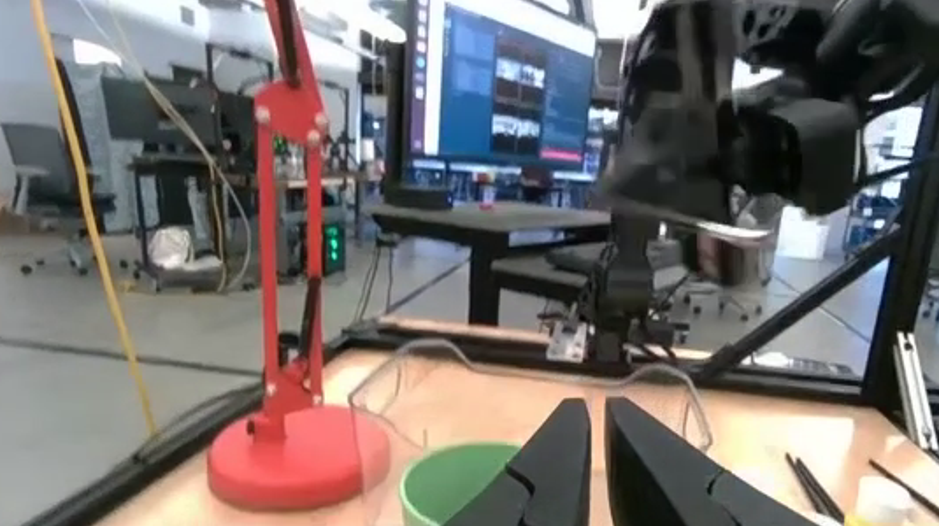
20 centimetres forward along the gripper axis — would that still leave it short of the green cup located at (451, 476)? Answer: No.
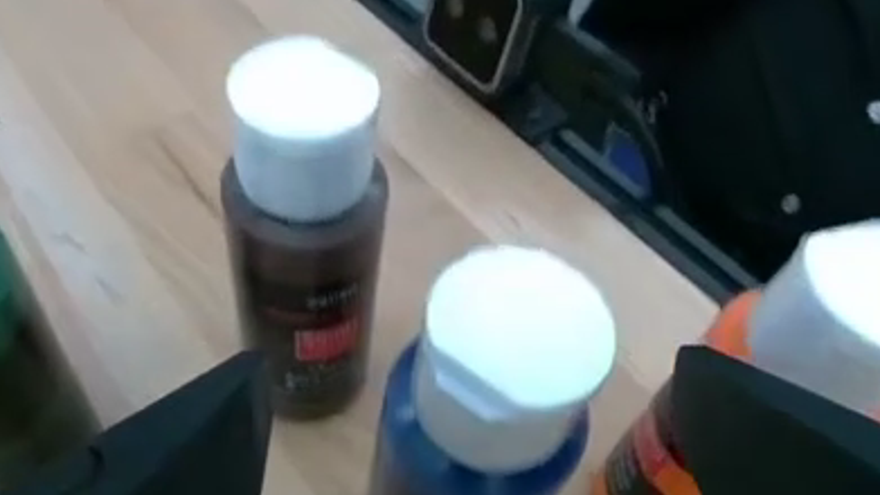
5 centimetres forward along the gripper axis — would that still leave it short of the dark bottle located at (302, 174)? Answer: No.
